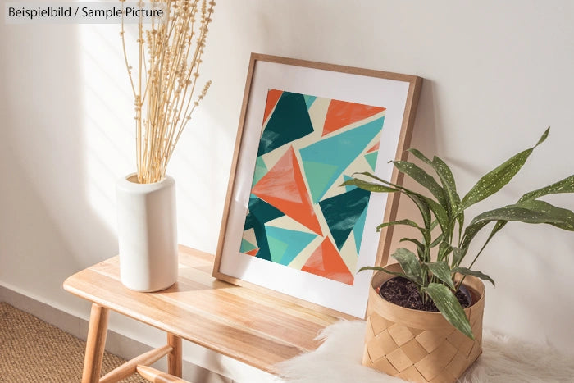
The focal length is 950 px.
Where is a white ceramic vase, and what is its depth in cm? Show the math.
Location: (147, 234)
Endpoints: (134, 173), (150, 291)
Apparent size = √((150 - 134)² + (291 - 173)²) = 119 px
Actual size ≈ 21.2 cm
Distance from the camera = focal length · actual size / apparent size = 950 · 21.2 / 119 = 169.2 cm
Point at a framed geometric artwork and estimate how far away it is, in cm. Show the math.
Location: (309, 177)
Endpoints: (289, 298), (339, 66)
Apparent size = √((339 - 289)² + (298 - 66)²) = 237 px
Actual size ≈ 41.8 cm
Distance from the camera = focal length · actual size / apparent size = 950 · 41.8 / 237 = 167.6 cm
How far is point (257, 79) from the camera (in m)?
1.721
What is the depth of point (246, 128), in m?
1.737
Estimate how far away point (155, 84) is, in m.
1.652
